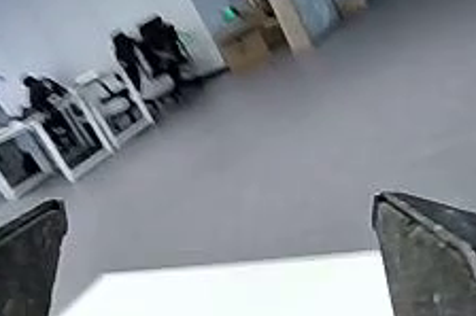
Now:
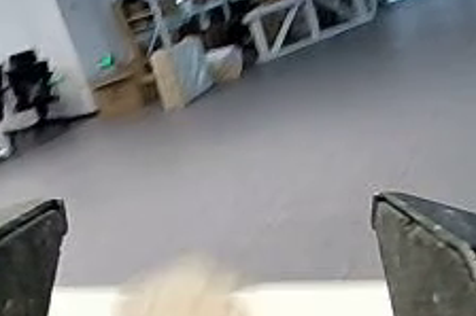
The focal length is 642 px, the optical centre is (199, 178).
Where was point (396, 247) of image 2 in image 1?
on the gripper
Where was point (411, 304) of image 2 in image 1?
on the gripper
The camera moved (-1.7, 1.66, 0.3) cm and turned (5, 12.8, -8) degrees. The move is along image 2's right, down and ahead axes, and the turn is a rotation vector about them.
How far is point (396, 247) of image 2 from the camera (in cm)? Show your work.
Same point in image 1: it moves with the camera, so can't triangulate
Depth ≈ 9.4 cm
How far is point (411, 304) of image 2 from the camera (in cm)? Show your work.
Same point in image 1: it moves with the camera, so can't triangulate
Depth ≈ 8.8 cm
